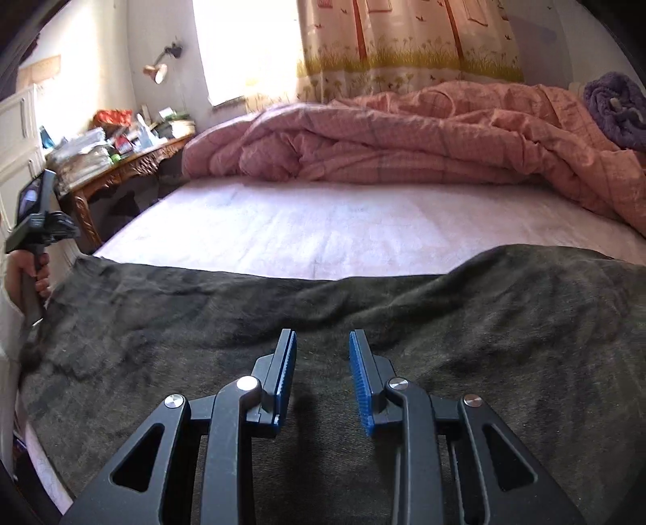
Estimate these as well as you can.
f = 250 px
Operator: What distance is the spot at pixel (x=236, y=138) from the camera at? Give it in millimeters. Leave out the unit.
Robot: 576
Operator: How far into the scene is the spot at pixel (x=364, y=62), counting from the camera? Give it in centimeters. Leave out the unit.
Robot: 87.3
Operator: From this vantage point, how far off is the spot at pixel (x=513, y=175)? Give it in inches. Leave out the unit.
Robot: 13.4
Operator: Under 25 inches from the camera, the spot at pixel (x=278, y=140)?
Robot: Yes.
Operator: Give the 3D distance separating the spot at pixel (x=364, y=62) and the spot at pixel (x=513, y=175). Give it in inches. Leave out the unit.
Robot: 39.6
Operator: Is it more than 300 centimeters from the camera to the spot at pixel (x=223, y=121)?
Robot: No.
